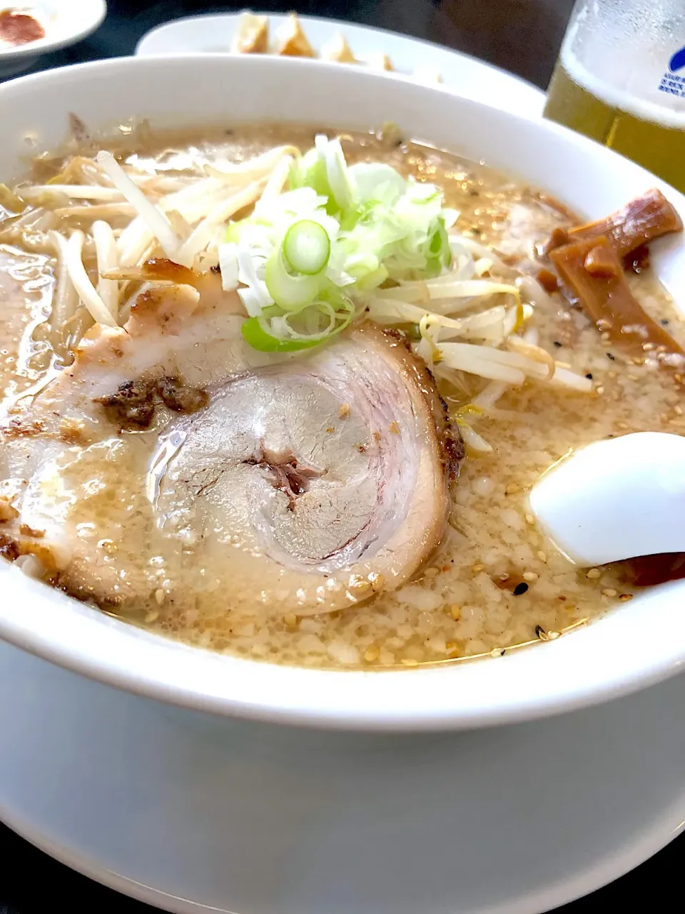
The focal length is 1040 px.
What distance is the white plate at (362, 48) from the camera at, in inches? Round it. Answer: 23 in
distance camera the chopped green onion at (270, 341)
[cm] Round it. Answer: 33 cm
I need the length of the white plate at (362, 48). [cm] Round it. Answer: 21 cm
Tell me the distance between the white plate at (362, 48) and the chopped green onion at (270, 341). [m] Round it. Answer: 0.31 m
